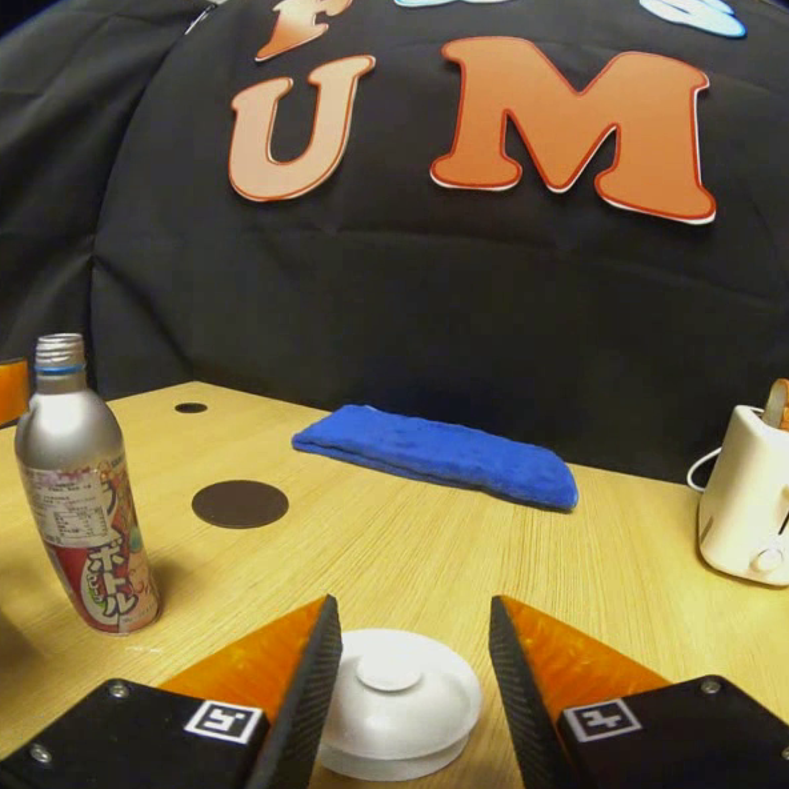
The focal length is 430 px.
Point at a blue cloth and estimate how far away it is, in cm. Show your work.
Pixel: (427, 451)
Edge pixels: (313, 424), (573, 482)
Span in pixels = √((573 - 313)² + (482 - 424)²) = 266 px
Actual span ≈ 35.8 cm
Distance = focal length × actual span / span in pixels = 430 × 35.8 / 266 = 57.9 cm
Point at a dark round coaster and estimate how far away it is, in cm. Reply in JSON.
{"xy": [237, 504], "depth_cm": 39.7}
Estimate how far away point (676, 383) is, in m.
0.47
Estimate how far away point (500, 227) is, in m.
0.49
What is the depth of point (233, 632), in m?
0.23
